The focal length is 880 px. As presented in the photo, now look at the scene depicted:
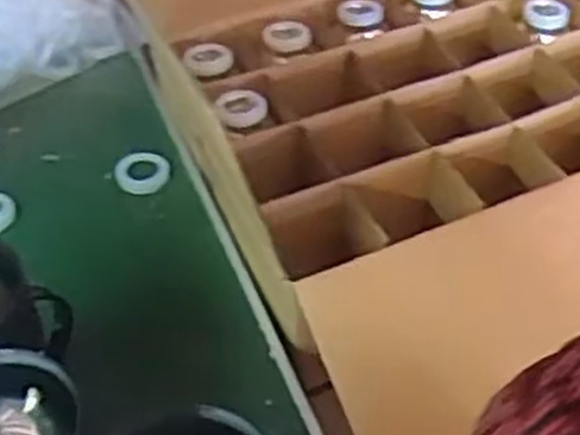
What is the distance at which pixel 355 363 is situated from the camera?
0.840 metres

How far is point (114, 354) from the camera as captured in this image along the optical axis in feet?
2.877

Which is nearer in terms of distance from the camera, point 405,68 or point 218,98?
point 218,98

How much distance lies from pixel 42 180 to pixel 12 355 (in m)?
0.371

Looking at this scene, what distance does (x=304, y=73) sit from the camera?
1.063m

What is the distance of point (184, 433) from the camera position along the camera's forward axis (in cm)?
61.5

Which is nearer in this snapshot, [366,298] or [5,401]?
[5,401]

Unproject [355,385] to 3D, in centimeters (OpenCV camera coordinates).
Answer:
(6.4, 15.9, 84.4)

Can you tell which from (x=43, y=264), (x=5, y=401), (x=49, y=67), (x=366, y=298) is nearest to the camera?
(x=5, y=401)

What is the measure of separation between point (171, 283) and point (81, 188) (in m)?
0.149

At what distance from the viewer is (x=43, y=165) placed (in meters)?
0.991

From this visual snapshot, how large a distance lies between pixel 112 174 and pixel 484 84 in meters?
0.437

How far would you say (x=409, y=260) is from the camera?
2.699 feet

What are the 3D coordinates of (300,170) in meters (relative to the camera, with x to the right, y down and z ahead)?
(0.013, -0.053, 1.001)

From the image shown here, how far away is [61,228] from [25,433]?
34.7 centimetres

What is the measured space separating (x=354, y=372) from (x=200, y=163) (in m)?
0.284

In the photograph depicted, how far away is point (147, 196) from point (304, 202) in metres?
0.184

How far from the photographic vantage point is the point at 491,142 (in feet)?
3.094

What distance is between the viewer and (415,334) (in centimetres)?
84.5

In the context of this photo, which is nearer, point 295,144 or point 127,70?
point 295,144

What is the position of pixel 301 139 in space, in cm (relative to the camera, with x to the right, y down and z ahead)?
(1.4, -8.7, 98.0)

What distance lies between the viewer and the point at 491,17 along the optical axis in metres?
1.099

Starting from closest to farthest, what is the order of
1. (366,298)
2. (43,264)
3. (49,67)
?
1. (366,298)
2. (43,264)
3. (49,67)
